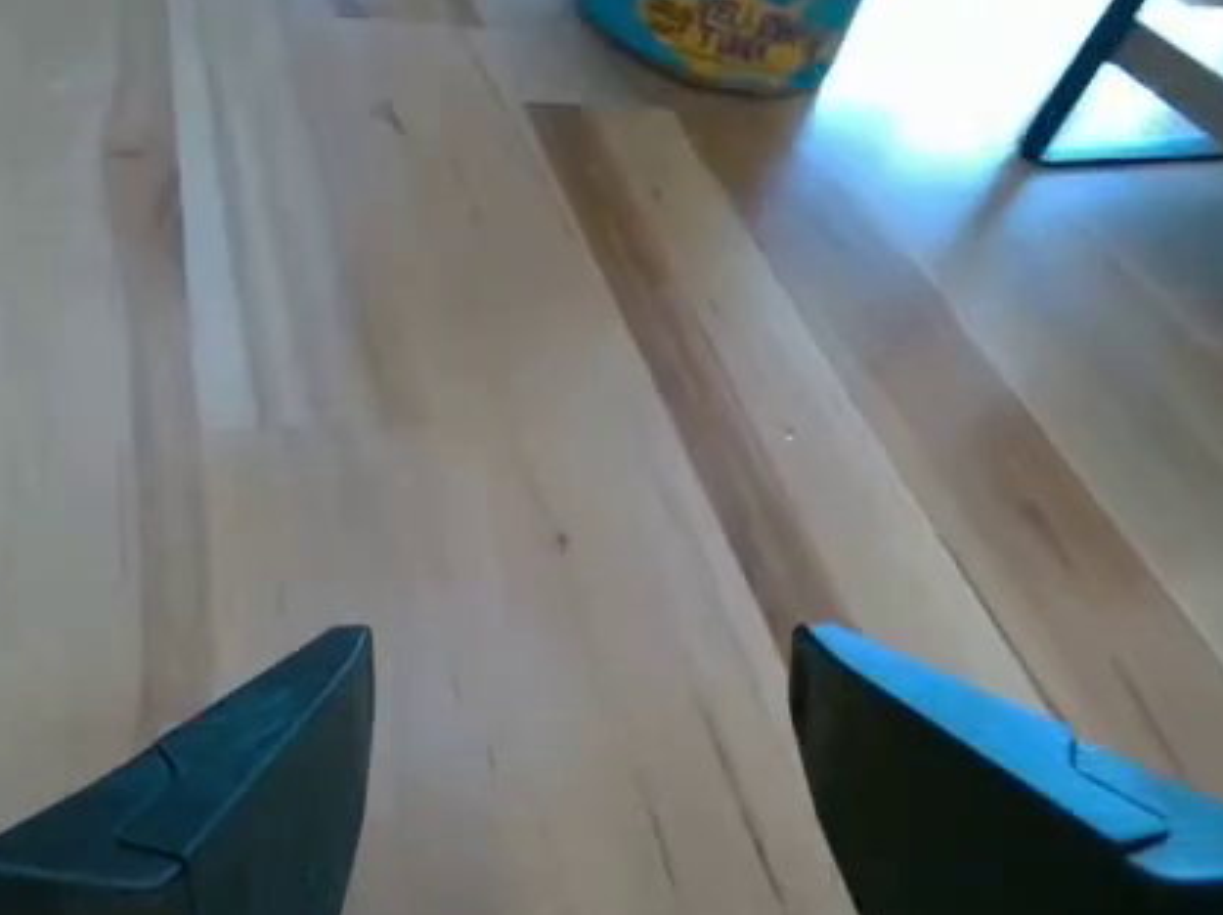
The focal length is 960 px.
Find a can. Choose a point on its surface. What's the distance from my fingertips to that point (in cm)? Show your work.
Where the fingertips would meet: at (597, 664), depth ≈ 10.9 cm
Can: at (737, 30), depth ≈ 26.8 cm
Ahead = object depth - fingertip depth = 26.8 - 10.9 = 15.9 cm
Right of the fingertips ≈ 5.5 cm
Down from the fingertips ≈ -15.2 cm
Total distance = √(ahead² + right² + down²) = √(15.9² + 5.5² + (-15.2)²) = 22.7 cm
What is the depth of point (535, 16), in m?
0.287
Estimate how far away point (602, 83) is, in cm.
26.7
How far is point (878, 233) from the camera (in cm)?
24.5
